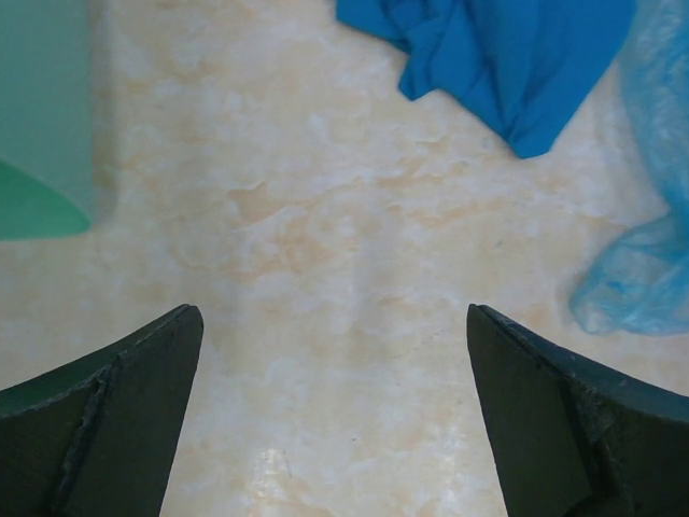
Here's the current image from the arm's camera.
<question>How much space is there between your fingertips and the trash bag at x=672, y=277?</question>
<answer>About 12.1 inches.</answer>
